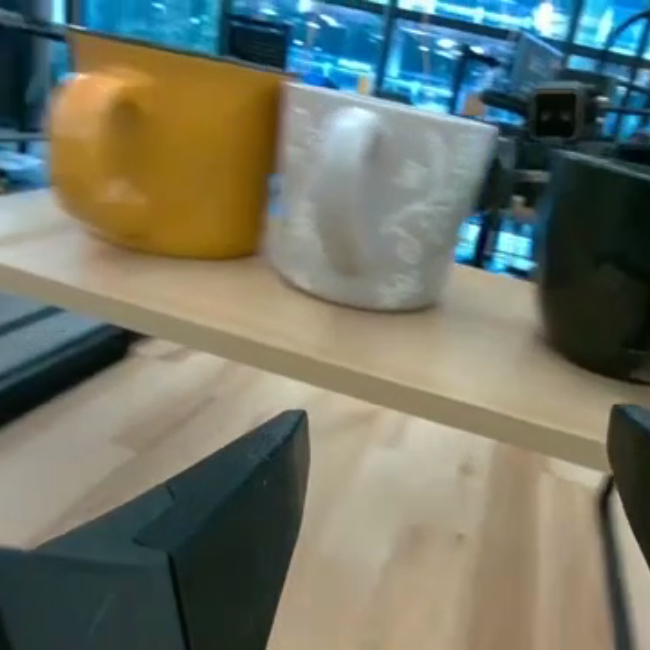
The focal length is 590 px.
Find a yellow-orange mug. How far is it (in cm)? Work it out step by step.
Pixel: (167, 139)
Edges: (138, 252), (178, 51)
Size in pixels = √((178 − 138)² + (252 − 51)²) = 205 px
Real size ≈ 9.3 cm
Distance = focal length × real size ÷ size in pixels = 590 × 9.3 ÷ 205 = 26.8 cm
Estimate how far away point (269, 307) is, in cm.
25.5
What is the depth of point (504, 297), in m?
0.347
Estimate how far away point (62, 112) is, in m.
0.228
